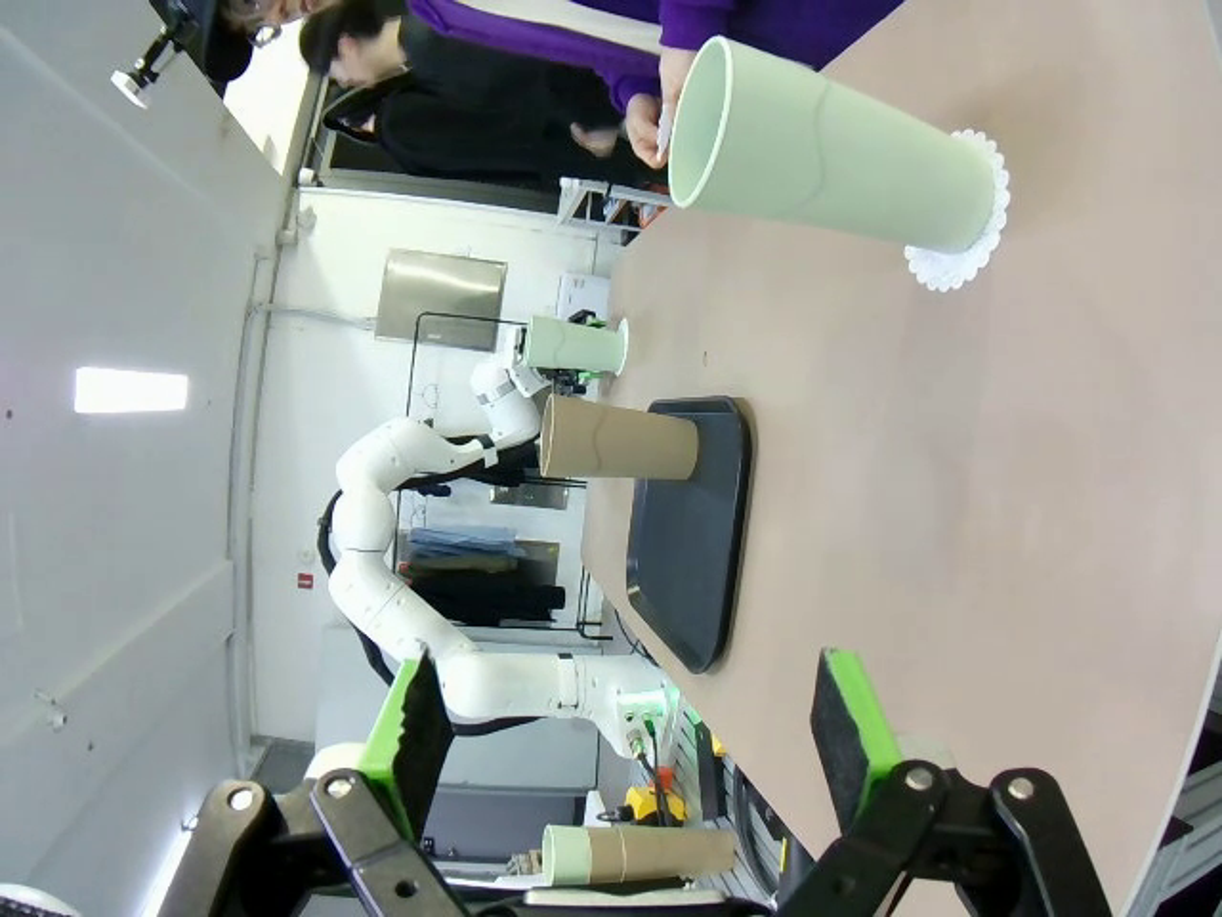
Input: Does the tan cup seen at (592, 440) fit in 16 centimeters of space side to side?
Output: yes
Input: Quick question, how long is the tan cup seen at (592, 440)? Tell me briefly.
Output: Taking its longest dimension, the tan cup seen at (592, 440) measures about 16 centimeters.
